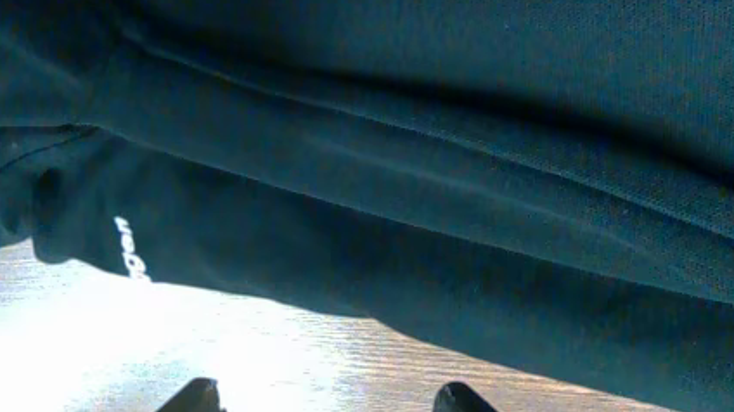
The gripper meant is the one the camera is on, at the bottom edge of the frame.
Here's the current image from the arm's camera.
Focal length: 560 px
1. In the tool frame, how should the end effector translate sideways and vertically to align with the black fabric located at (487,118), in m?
0.041 meters to the right, 0.031 meters up
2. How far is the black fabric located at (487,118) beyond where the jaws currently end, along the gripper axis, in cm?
around 6.9 centimeters
